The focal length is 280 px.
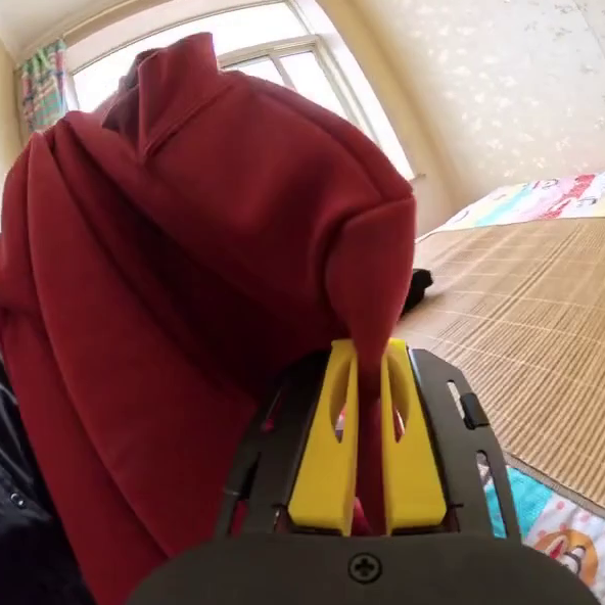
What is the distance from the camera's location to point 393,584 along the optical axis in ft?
0.10

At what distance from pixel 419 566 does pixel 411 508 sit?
17 mm

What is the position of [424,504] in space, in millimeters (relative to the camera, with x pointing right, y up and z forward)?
(27, -46, 50)

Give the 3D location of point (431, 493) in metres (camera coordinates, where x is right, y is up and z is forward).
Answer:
(0.029, -0.045, 0.052)

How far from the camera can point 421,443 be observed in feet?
0.21

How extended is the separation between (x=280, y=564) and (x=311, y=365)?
6.7 cm

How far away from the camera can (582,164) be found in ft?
3.17

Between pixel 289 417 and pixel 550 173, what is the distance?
1966mm

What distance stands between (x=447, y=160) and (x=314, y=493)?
236.1cm

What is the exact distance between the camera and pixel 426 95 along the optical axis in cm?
167.9

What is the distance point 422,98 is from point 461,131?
15.87 inches

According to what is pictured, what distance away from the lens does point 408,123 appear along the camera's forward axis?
183.3cm

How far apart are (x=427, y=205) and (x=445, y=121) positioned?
65.7cm

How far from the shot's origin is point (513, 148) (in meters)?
1.33

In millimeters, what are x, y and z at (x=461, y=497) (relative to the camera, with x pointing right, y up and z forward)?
(36, -45, 49)

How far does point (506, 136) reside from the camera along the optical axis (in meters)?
1.33

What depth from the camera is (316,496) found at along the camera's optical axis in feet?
0.19

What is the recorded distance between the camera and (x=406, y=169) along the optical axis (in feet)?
6.21
